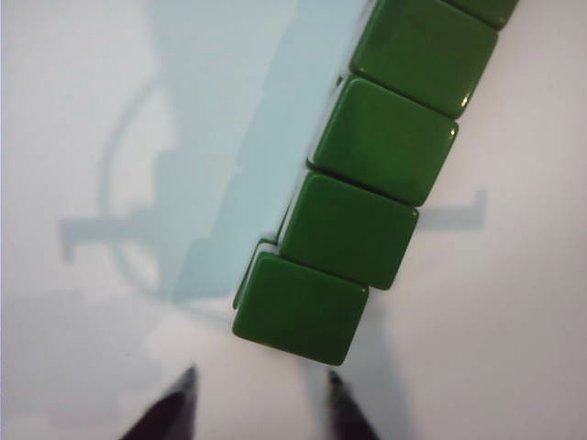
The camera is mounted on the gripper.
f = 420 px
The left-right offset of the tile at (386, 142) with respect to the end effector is 0.038 meters to the right.
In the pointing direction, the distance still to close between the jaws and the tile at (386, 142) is 0.075 meters.
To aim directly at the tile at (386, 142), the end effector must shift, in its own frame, up.
